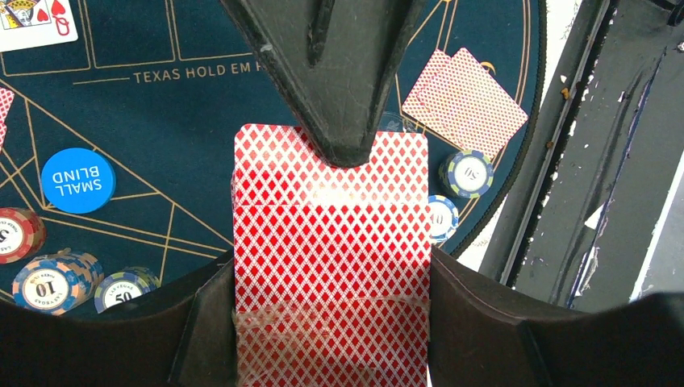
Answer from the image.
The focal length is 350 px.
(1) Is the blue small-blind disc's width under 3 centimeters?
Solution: No.
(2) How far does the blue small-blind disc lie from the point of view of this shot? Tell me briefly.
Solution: It's 26.1 centimeters away.
